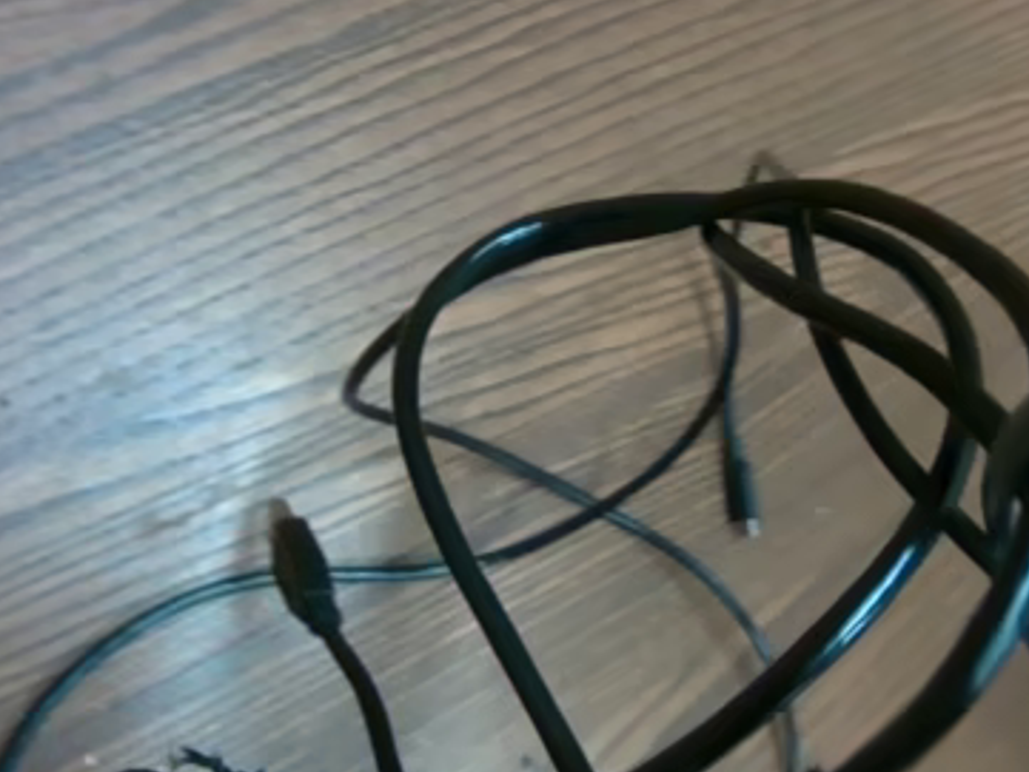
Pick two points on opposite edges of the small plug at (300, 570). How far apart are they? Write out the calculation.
Actual size ≈ 4.3 cm
Opposite edges: (271, 511), (331, 631)
Size in pixels = √((331 - 271)² + (631 - 511)²) = 134 px
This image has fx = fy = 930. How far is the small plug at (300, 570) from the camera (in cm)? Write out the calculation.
Distance = focal length × actual size / size in pixels = 930 × 4.3 / 134 = 29.8 cm
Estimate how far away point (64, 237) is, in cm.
27.3
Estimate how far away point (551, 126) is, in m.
0.36
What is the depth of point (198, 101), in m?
0.30
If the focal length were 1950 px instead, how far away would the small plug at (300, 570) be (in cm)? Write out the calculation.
Distance = focal length × actual size / size in pixels = 1950 × 4.3 / 134 = 62.6 cm
